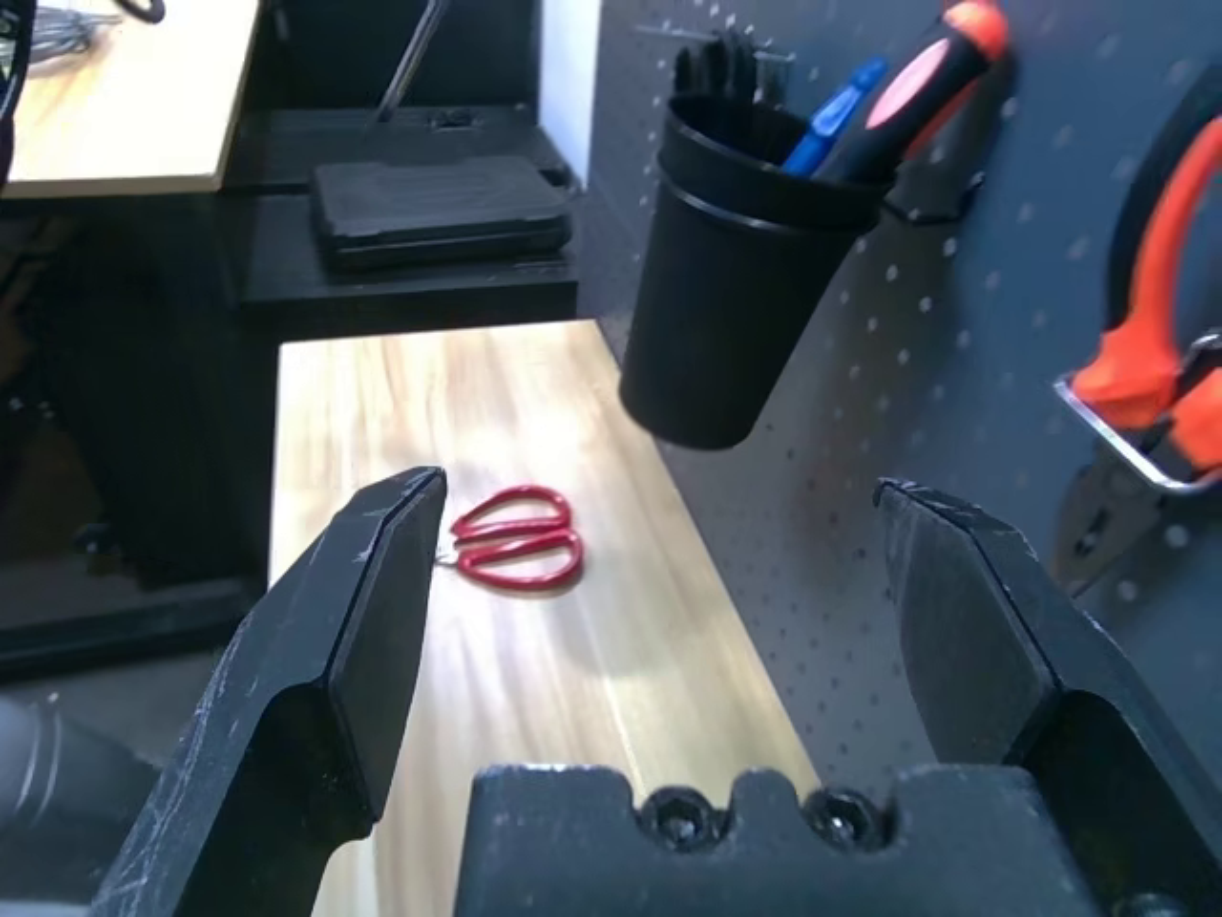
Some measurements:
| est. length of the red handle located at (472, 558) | 7.7 cm. |
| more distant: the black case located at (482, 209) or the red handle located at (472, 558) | The black case. |
